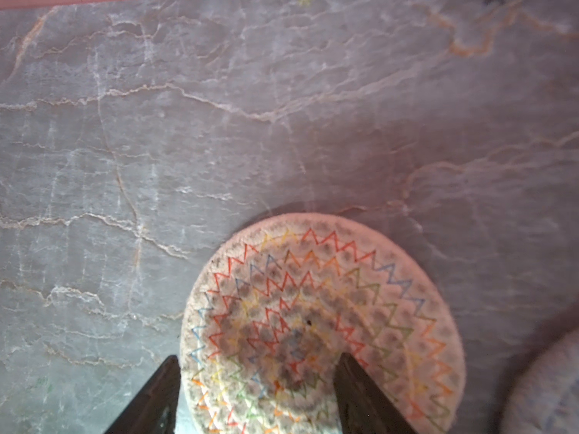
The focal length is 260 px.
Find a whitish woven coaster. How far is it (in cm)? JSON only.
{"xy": [321, 295], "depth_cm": 9.9}
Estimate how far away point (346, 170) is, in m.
0.11
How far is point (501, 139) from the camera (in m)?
0.09
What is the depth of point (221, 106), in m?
0.13
